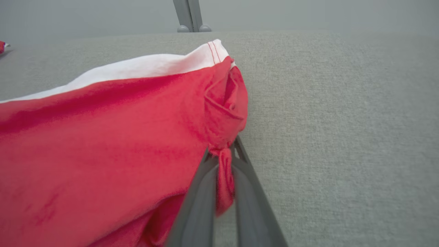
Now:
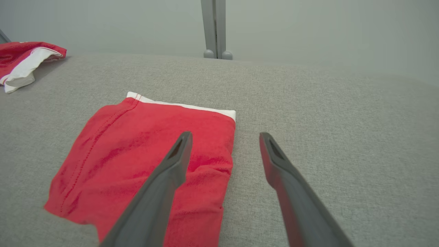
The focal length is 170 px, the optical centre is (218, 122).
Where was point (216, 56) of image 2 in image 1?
[191, 31]
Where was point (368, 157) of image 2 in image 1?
[377, 157]
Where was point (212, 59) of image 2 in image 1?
[169, 33]
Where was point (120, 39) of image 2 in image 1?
[83, 25]
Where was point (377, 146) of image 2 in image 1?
[390, 138]
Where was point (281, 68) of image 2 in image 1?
[257, 35]
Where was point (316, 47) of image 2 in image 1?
[308, 10]
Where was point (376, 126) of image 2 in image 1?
[388, 105]
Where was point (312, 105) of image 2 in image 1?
[295, 82]
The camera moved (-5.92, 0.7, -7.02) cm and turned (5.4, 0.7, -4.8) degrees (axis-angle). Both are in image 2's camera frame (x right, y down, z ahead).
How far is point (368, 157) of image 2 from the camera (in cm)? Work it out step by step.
In image 1: (377, 157)
Lens distortion: too large to triangulate
Depth ≈ 19.8 cm
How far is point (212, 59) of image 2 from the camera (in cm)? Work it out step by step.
In image 1: (169, 33)
Lens distortion: small
Without the rotation = (169, 33) rotated by (-5.4, -0.7, 4.8) degrees = (176, 49)
Shift in x = 176 − 212 = -36 px
Pixels from centre = 176 − 218 = -42 px
Depth = (focal length × move right − pixels from centre × move ahead) / shift = (170 × (-5.92) − (-42) × (-7.02)) / (-36) = (-1006.4 − 294.84) / (-36) = -1301.24 / (-36) = 36.1 cm
